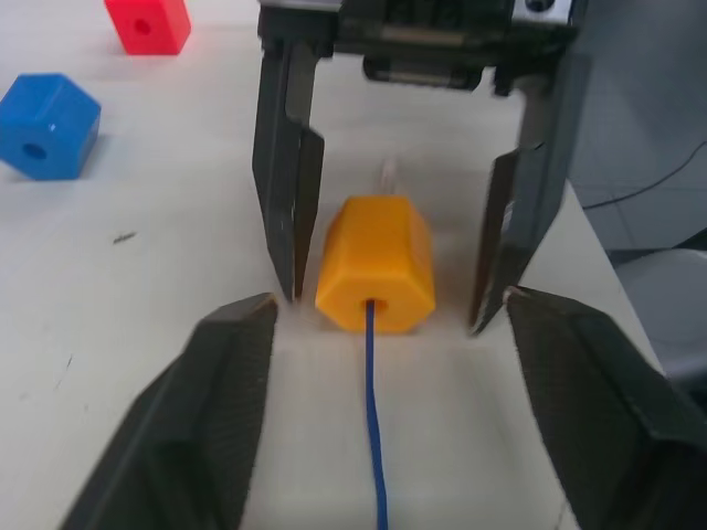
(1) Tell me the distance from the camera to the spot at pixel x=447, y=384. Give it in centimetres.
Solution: 11.7 centimeters
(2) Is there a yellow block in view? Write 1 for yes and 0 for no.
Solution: 1
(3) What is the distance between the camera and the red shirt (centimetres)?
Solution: Not in frame
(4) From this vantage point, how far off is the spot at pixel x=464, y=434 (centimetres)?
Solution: 10.9 centimeters
